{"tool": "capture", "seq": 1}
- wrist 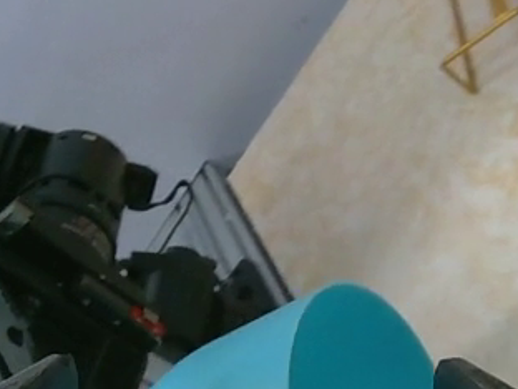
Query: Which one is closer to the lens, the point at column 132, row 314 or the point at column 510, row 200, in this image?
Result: The point at column 132, row 314.
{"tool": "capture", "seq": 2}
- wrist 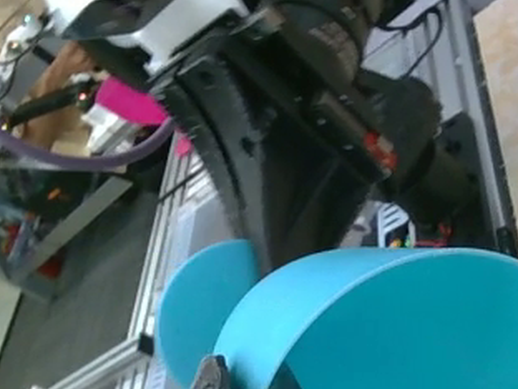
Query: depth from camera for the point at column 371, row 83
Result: Around 507 millimeters.
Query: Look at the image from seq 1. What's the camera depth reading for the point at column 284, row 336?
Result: Around 162 millimeters.
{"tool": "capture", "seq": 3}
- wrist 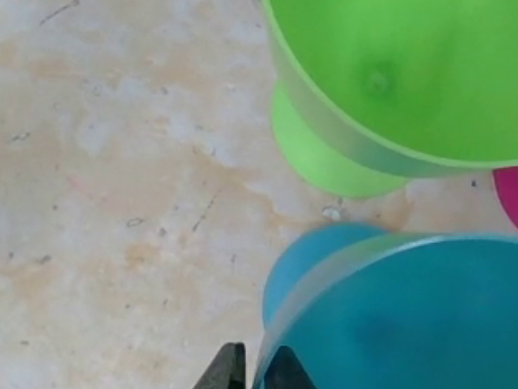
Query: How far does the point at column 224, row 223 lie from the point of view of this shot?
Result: Around 283 millimeters.
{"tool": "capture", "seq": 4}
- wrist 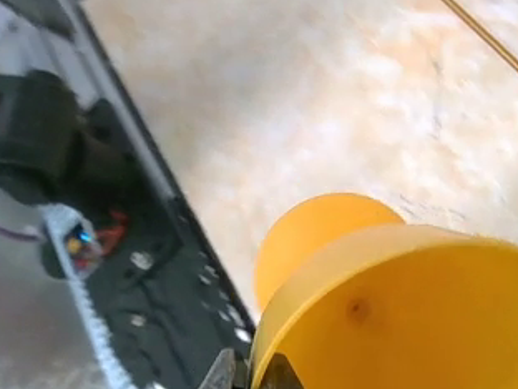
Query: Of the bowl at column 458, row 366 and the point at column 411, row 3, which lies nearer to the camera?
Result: The bowl at column 458, row 366.
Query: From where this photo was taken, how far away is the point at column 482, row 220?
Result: Around 402 millimeters.
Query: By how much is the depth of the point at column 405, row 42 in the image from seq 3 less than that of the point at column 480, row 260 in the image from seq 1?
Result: 238 millimeters.
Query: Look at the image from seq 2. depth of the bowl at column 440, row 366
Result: Around 160 millimeters.
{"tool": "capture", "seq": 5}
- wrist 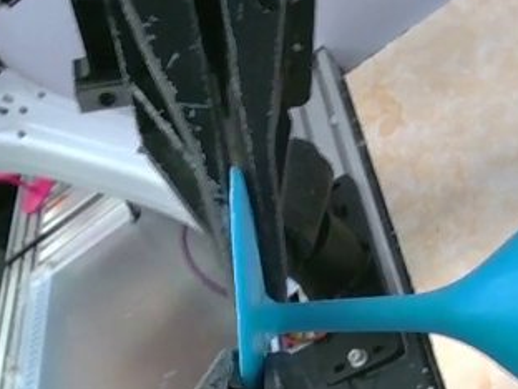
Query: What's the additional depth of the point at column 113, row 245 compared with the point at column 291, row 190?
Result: Around 375 millimeters.
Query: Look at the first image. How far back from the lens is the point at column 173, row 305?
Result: Around 516 millimeters.
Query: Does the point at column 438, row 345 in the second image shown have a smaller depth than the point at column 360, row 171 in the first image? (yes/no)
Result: Yes.
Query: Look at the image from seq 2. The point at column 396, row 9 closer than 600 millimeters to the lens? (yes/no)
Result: Yes.
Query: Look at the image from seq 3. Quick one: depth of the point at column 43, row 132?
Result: Around 286 millimeters.
